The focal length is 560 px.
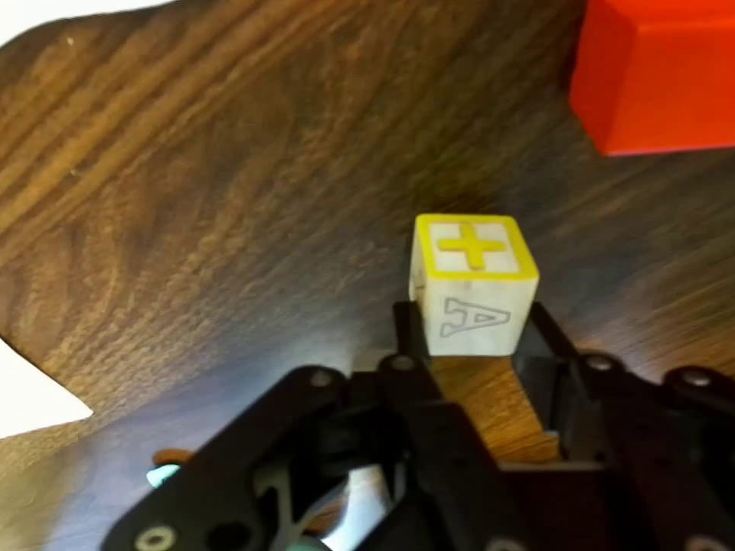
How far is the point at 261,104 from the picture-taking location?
145 mm

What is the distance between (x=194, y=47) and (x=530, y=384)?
12.1 cm

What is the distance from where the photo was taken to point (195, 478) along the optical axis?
0.294ft

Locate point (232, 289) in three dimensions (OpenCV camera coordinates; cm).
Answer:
(-4.6, 0.5, 18.9)

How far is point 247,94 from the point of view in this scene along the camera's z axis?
14.3 centimetres

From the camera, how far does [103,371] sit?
21.6 cm

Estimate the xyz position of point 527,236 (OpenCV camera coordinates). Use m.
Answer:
(0.051, -0.012, 0.180)

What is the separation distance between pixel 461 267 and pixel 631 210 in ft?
0.218

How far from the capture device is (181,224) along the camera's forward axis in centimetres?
17.0

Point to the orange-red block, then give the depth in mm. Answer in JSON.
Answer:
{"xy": [696, 85], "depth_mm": 117}

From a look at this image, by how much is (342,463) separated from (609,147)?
9.2cm

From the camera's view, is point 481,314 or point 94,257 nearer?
point 481,314

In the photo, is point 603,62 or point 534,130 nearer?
point 603,62

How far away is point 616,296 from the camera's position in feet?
0.657

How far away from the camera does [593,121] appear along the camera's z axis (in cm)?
13.3

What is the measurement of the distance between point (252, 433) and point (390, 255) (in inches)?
3.67

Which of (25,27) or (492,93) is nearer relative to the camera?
(25,27)

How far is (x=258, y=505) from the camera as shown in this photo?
0.297 feet
